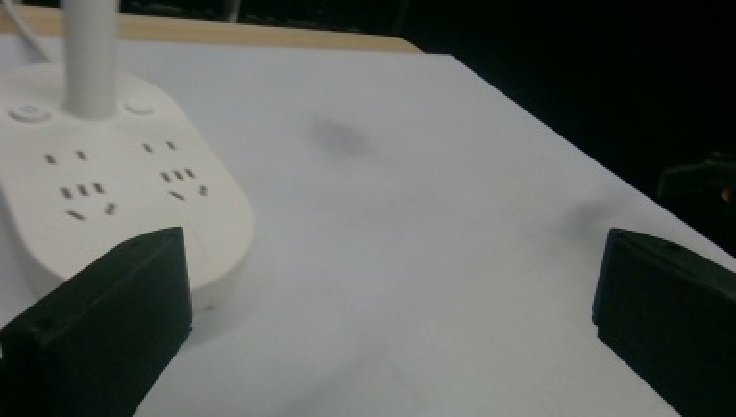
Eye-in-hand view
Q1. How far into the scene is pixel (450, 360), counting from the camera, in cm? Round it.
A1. Around 24 centimetres

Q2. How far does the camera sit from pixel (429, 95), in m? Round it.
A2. Around 0.53 metres

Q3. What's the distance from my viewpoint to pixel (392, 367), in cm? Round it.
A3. Around 22 centimetres

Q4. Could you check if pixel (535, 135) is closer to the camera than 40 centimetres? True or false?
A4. False

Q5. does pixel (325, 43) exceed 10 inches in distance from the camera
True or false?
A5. True

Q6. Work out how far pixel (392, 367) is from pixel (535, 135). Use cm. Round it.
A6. Around 46 centimetres

